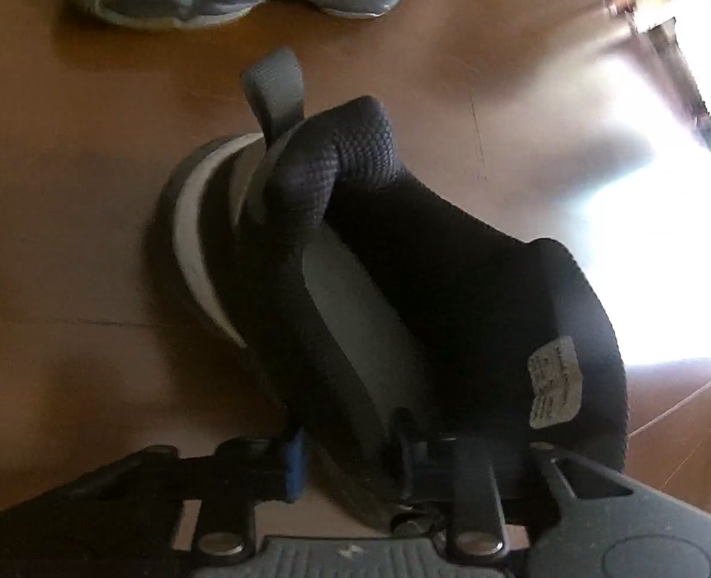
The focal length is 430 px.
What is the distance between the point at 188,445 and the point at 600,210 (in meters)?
0.57

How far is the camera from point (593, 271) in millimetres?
489

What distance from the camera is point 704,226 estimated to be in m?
1.21

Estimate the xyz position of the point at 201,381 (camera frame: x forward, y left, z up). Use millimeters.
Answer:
(212, 78, -47)

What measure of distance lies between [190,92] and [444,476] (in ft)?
0.80

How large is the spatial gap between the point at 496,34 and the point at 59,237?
0.52 meters

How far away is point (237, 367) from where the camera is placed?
0.22m

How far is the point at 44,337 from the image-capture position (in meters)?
0.17

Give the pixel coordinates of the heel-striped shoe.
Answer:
(420, 285)

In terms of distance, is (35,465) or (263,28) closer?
(35,465)

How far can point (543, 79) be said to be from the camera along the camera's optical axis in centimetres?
51.4

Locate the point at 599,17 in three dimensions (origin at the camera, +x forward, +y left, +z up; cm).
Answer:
(88.7, -65.2, 73.7)

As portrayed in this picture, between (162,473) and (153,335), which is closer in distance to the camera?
(162,473)

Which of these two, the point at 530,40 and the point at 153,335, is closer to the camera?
the point at 153,335

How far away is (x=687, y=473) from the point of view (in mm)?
742

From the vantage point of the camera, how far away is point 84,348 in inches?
7.12

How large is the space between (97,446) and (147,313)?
0.07 meters

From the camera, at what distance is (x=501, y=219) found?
0.38 metres
